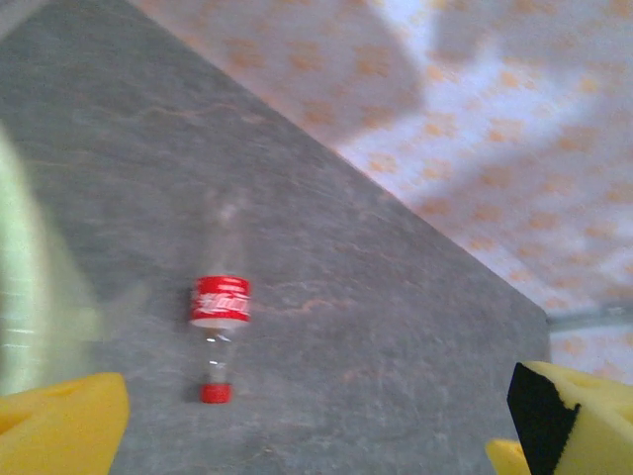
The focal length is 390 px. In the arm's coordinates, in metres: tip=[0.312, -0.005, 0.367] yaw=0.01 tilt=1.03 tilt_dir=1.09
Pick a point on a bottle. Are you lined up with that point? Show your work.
Bottle: at (220, 317)
Spot straight below the gripper: (81, 399)
Gap right in the picture ~ 0.102 m
Gap up in the picture ~ 0.079 m
Picture right, in the arm's axes = (cos(yaw), sin(yaw)) = (cos(0.01), sin(0.01)) = (1.000, 0.010)
Picture up, in the arm's axes = (-sin(yaw), cos(yaw)) = (-0.010, 1.000)
Move = gap right * picture right + gap up * picture up = 0.102 * (1.000, 0.010) + 0.079 * (-0.010, 1.000) = (0.101, 0.080) m
New position = tip + move = (0.312, -0.005) + (0.101, 0.080) = (0.413, 0.075) m
Distance to move = sqrt(0.101**2 + 0.080**2) = 0.129 m
Lined up (within 0.02 m)? 0.129 >= 0.02, so no
